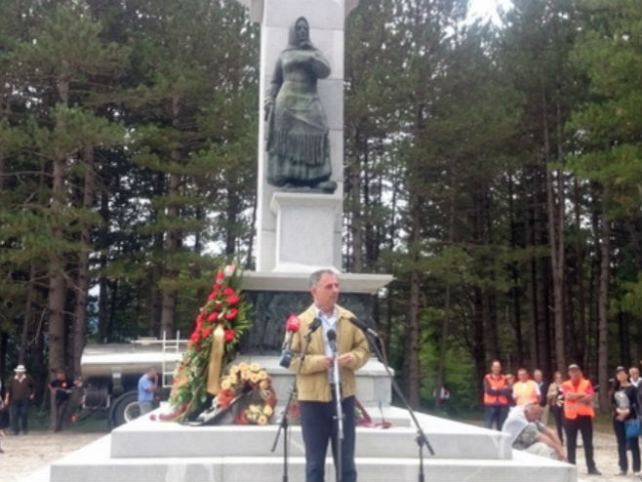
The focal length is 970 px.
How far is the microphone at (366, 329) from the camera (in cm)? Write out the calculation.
Opposite edges: (352, 317), (378, 338)
True span parallel to the image plane ~ 19.9 cm
Span in pixels = sqrt((378 - 352)**2 + (338 - 317)**2) = 33 px
Depth = focal length * true span / span in pixels = 970 * 19.9 / 33 = 584.9 cm
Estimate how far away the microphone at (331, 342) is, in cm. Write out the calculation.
Opposite edges: (331, 329), (332, 353)
True span parallel to the image plane ~ 14.3 cm
Span in pixels = sqrt((332 - 331)**2 + (353 - 329)**2) = 24 px
Depth = focal length * true span / span in pixels = 970 * 14.3 / 24 = 578.0 cm
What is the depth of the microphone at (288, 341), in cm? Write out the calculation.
Opposite edges: (294, 315), (283, 367)
True span parallel to the image plane ~ 32.1 cm
Span in pixels = sqrt((294 - 283)**2 + (367 - 315)**2) = 53 px
Depth = focal length * true span / span in pixels = 970 * 32.1 / 53 = 587.5 cm
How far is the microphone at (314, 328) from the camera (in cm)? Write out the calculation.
Opposite edges: (320, 318), (307, 335)
True span parallel to the image plane ~ 12.4 cm
Span in pixels = sqrt((320 - 307)**2 + (335 - 318)**2) = 21 px
Depth = focal length * true span / span in pixels = 970 * 12.4 / 21 = 572.8 cm
